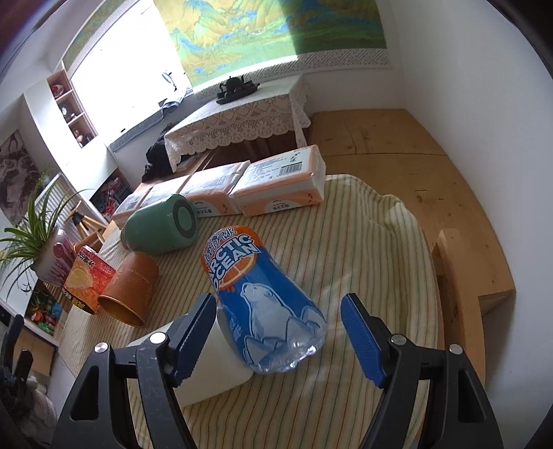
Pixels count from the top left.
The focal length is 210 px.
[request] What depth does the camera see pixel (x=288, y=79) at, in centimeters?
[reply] 101.4 centimeters
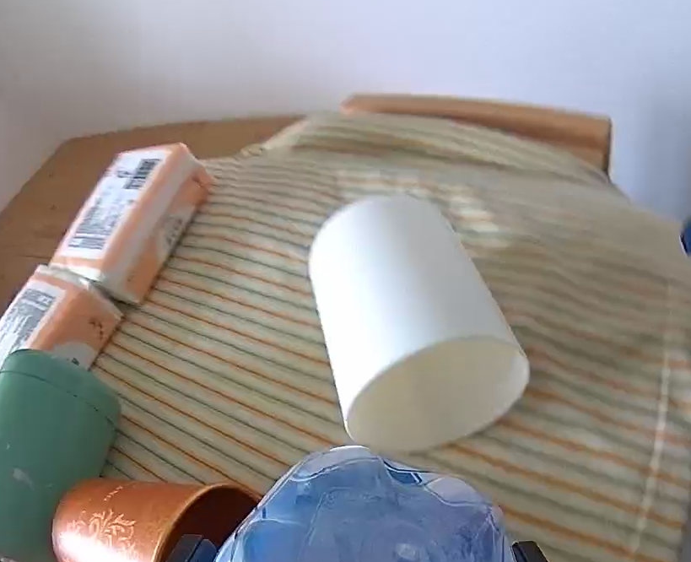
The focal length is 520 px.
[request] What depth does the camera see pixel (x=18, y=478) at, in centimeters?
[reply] 19.4 centimeters
